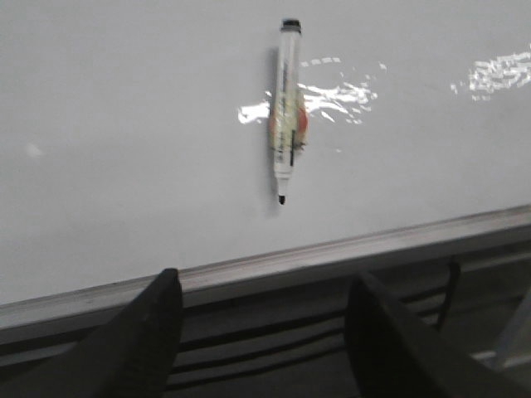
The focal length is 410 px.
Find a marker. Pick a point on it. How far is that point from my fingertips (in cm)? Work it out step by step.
Where the fingertips would meet: pixel (264, 298), depth ≈ 11.6 cm
Marker: pixel (286, 99), depth ≈ 30.2 cm
Ahead = object depth - fingertip depth = 30.2 - 11.6 = 18.6 cm
Right of the fingertips ≈ 1.6 cm
Down from the fingertips ≈ -9.5 cm
Distance = √(ahead² + right² + down²) = √(18.6² + 1.6² + (-9.5)²) = 20.9 cm
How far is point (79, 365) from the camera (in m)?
0.07
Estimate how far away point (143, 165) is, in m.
0.31
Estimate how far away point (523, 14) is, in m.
0.33
